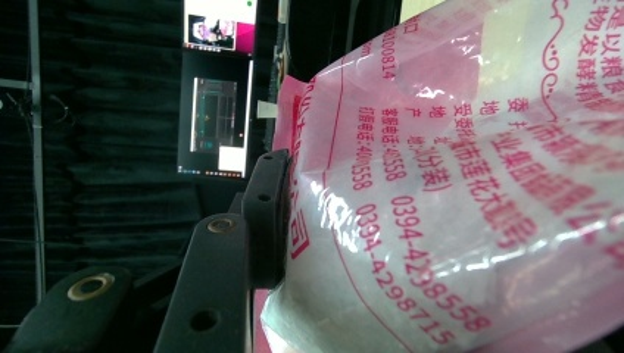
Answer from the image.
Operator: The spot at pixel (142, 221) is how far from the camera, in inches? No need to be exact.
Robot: 82 in.
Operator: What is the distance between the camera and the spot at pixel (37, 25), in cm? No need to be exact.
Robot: 185 cm.
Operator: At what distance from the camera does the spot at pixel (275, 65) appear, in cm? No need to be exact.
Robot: 150 cm.
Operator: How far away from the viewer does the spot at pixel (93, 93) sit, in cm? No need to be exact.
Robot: 196 cm.
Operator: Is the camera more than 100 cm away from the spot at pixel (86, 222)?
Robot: Yes.
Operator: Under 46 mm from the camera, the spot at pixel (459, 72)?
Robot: No.
